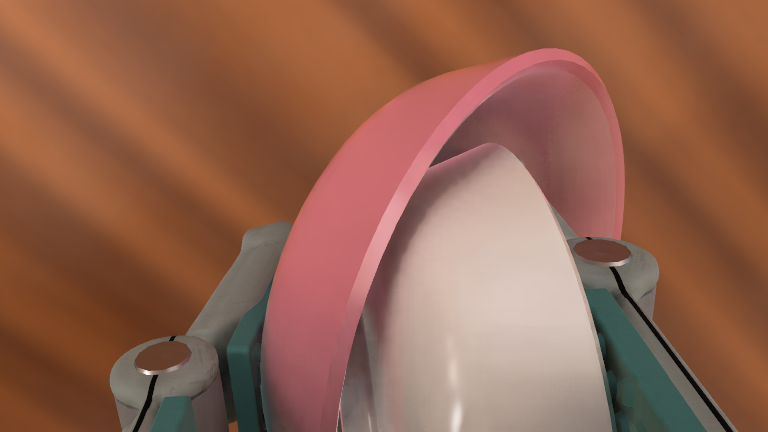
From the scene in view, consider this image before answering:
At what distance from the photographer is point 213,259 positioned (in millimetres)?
195

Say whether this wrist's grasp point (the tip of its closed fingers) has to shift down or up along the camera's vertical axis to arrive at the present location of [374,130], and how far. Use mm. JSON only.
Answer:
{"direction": "up", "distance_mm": 28}

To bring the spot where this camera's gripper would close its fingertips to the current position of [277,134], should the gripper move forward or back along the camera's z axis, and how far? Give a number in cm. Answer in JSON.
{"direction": "forward", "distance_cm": 5.3}

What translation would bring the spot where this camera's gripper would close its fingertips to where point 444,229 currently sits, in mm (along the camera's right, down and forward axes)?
(8, -14, -47)

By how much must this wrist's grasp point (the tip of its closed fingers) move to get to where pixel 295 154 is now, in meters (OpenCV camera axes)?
(-0.024, -0.033, 0.056)

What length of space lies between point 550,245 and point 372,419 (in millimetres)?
33

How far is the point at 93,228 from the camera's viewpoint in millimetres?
188

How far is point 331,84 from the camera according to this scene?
7.05 inches

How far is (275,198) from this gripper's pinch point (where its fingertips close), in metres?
0.070

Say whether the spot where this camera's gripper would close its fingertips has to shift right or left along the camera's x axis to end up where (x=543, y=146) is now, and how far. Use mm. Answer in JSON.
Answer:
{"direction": "right", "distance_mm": 36}

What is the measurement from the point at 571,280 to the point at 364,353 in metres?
0.031

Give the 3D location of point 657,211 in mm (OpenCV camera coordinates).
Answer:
(84, -1, 202)

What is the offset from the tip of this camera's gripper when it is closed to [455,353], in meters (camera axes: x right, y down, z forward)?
(0.009, 0.000, -0.056)

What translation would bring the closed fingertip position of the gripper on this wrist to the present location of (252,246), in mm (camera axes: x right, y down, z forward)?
(-25, -9, 2)

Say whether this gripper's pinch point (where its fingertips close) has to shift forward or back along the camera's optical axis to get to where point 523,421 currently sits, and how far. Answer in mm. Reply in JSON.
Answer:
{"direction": "back", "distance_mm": 60}

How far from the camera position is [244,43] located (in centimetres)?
17.3

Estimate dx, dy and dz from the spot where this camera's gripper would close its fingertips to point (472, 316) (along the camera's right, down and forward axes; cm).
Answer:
(1.1, -0.4, -5.5)

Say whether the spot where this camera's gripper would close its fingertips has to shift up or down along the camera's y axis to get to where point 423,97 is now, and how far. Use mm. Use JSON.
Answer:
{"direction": "up", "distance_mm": 33}

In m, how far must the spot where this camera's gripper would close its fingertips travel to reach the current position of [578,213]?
0.055

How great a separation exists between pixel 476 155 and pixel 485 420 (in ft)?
0.133
